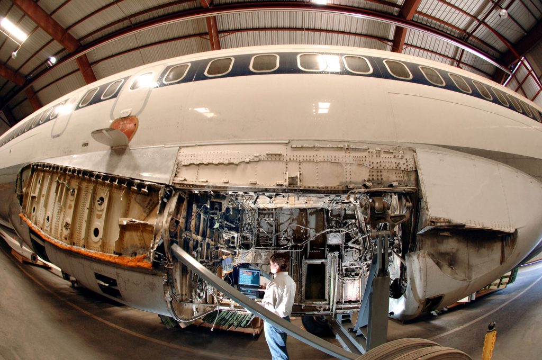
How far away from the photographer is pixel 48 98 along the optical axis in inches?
639

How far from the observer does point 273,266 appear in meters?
3.56

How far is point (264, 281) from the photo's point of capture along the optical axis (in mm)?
5391

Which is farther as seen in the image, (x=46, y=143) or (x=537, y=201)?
(x=46, y=143)

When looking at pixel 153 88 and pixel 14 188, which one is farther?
pixel 14 188

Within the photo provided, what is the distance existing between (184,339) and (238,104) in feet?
15.1

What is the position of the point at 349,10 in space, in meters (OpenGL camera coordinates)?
(3.07, 6.64, -9.03)

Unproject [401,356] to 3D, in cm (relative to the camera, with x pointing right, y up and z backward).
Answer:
(135, -183, -238)

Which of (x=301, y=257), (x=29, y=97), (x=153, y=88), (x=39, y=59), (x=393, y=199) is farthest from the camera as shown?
(x=29, y=97)

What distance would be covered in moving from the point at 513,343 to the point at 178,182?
6.35m

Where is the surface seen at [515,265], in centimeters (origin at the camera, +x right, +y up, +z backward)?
(392, -137, -369)

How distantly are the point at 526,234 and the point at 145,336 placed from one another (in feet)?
21.5

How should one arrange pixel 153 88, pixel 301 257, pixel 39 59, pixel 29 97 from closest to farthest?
pixel 153 88 → pixel 301 257 → pixel 39 59 → pixel 29 97

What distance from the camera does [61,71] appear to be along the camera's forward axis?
1453 centimetres

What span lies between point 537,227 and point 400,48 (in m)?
10.4

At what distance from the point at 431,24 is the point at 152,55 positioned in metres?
14.0

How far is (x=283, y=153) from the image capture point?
10.6 ft

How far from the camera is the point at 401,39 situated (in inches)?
422

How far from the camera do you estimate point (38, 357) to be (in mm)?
2902

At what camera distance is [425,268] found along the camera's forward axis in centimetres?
310

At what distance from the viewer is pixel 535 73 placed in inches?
513

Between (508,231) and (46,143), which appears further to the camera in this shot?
(46,143)

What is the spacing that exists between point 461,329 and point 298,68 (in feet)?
21.0
